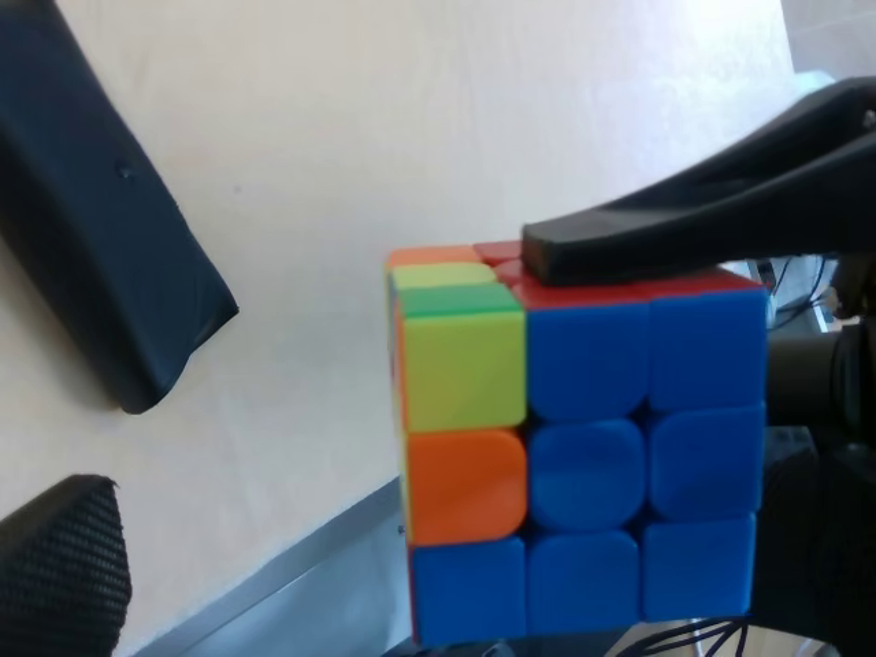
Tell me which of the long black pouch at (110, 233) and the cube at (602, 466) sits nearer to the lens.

The cube.

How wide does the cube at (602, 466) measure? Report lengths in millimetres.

18 millimetres.

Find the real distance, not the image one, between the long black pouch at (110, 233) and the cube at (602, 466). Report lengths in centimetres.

26.9 centimetres.

